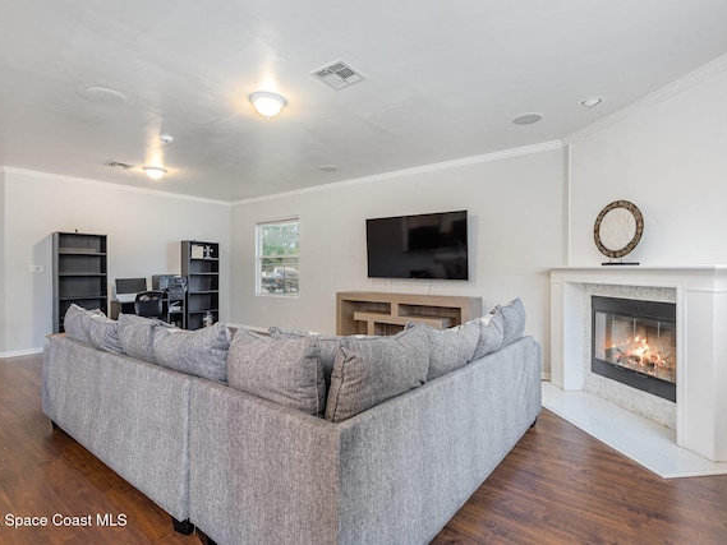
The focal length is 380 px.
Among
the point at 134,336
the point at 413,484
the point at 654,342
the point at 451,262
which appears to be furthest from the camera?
the point at 451,262

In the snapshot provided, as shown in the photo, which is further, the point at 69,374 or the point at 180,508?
the point at 69,374

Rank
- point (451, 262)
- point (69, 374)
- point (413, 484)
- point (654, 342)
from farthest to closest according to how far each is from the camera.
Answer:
point (451, 262) > point (654, 342) > point (69, 374) > point (413, 484)

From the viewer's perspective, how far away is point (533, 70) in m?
2.68

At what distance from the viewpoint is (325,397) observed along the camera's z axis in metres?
1.43

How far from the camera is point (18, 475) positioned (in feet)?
7.25

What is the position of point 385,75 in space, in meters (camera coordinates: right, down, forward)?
(0.15, -1.40, 2.73)

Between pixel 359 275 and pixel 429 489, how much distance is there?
4.38 metres

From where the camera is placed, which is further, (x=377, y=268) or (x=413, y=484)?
(x=377, y=268)

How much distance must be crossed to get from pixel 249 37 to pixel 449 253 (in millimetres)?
3268

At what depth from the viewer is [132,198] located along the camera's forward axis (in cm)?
640

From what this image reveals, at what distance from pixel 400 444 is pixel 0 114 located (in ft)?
14.2

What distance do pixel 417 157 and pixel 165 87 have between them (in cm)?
284

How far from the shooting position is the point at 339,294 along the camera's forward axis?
18.4ft

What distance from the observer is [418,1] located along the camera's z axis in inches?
78.4

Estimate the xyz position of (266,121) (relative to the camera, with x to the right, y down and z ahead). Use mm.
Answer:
(-904, -1402, 3576)

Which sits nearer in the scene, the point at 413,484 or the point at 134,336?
the point at 413,484

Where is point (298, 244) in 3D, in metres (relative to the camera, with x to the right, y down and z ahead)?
(-1.14, -0.49, 6.73)

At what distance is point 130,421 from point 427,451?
1506 millimetres

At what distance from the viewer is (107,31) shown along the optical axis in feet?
7.27

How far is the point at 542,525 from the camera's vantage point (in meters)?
1.82

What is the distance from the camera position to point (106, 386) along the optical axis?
2180 millimetres

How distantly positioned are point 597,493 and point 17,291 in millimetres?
6927
